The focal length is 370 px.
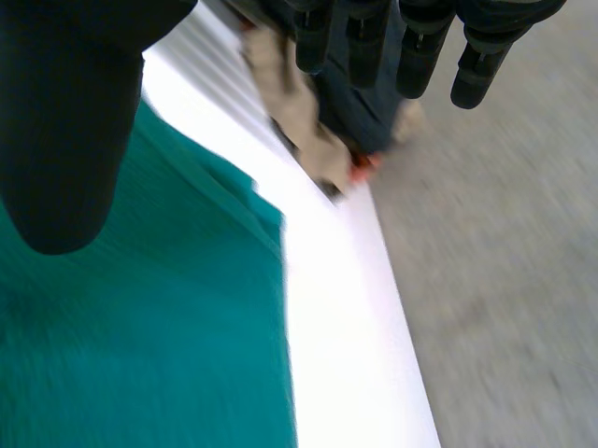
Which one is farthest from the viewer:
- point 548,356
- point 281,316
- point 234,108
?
point 548,356

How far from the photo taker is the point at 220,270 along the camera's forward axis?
0.223 metres

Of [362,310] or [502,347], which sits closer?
[362,310]

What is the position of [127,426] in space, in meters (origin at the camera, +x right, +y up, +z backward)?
(-0.068, -0.083, -0.148)

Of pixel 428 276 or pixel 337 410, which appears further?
pixel 428 276

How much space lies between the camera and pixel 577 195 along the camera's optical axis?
54.1 cm

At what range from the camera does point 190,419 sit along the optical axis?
172 millimetres

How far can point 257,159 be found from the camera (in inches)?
12.71

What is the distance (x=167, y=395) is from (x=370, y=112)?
1.138 ft

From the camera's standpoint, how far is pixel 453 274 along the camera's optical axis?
0.595m

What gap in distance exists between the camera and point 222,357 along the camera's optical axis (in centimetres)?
20.2

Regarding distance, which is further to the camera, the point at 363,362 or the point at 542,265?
the point at 542,265

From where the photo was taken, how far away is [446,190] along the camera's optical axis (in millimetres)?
656

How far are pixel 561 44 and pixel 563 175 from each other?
0.263 meters

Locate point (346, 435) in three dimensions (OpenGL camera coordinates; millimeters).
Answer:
(40, -170, -289)

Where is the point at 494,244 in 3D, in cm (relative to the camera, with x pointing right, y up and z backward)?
(31.4, -3.7, -57.9)

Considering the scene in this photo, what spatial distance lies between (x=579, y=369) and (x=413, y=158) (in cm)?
42.2

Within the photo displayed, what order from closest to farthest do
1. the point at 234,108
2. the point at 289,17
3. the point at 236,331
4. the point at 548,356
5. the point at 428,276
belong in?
the point at 236,331 < the point at 234,108 < the point at 289,17 < the point at 548,356 < the point at 428,276

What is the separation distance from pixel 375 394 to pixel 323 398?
112 mm

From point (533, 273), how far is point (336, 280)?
1.121 ft

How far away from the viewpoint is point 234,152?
0.968ft

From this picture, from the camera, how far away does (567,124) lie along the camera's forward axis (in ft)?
1.925

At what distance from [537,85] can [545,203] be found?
23.0 centimetres
